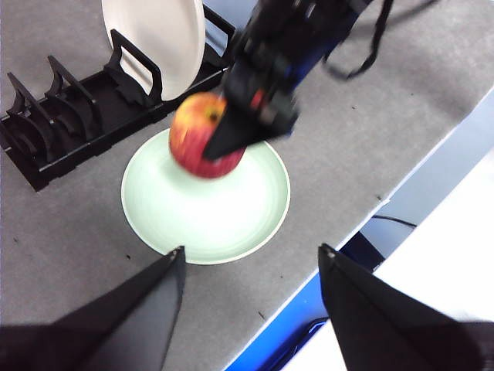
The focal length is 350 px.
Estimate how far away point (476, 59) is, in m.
0.653
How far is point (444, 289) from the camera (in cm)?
41.0
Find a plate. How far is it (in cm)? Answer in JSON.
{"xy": [204, 197], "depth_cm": 43.8}
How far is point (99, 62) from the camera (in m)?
0.555
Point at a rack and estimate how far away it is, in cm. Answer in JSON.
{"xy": [78, 117], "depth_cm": 45.9}
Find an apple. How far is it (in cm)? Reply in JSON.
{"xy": [202, 139], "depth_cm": 29.5}
